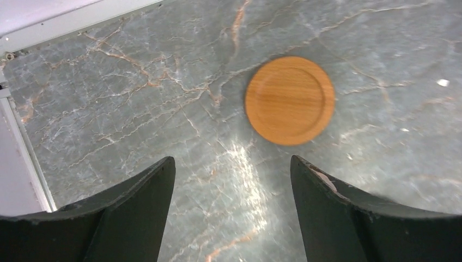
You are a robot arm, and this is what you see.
From the image, the width of the lighter orange-brown round wooden coaster is estimated at 90mm.
The distance from the camera to the lighter orange-brown round wooden coaster is 243mm.
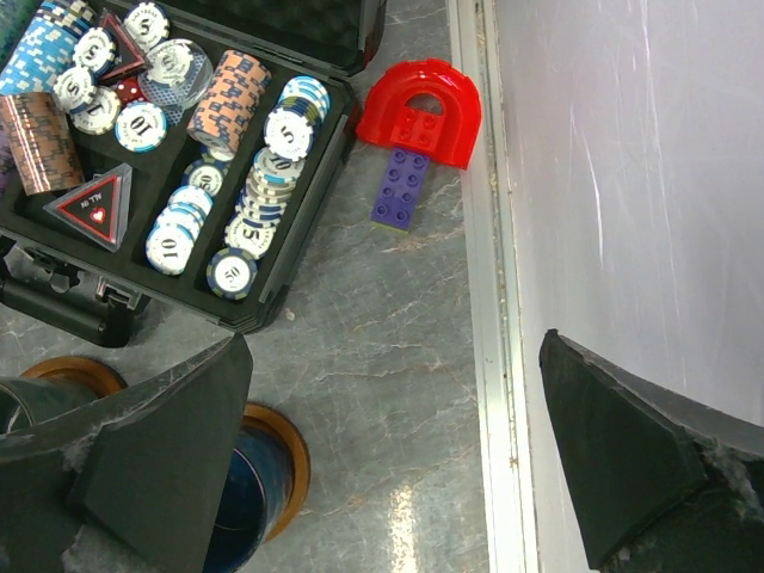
From the image, the width of the purple brick is estimated at 33mm.
The distance from the camera to the purple brick is 420mm.
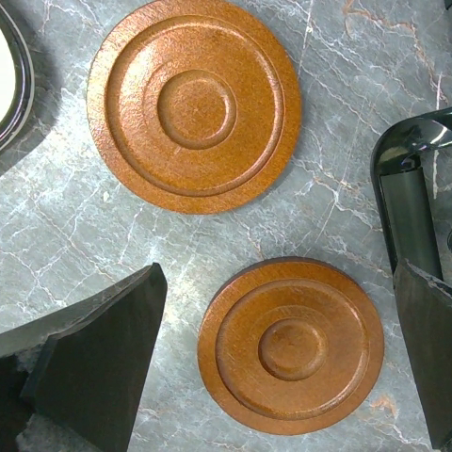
From the image, the width of the coaster is estimated at 108mm.
The distance from the camera to the coaster is 242mm.
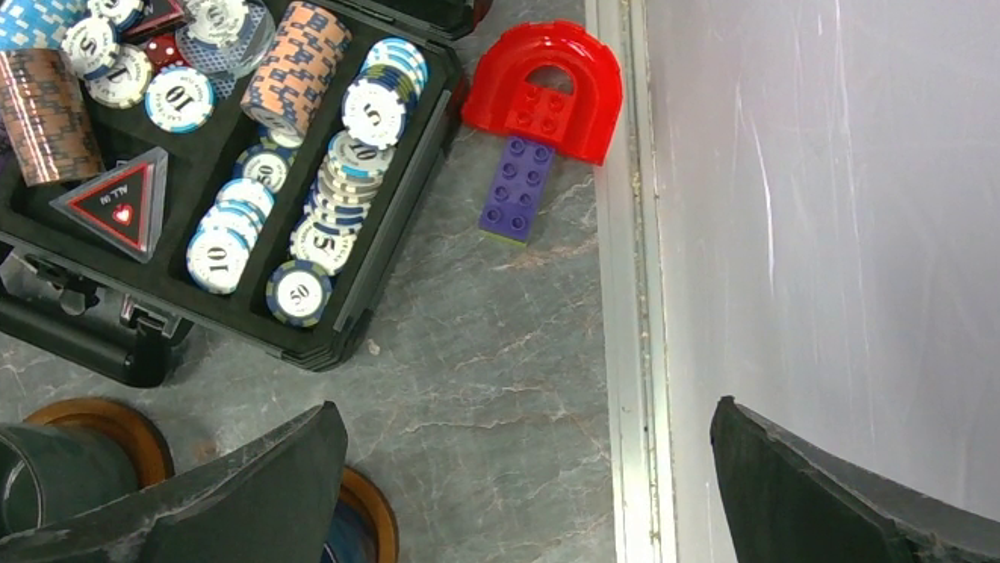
The distance from the camera to the purple brick is 415mm.
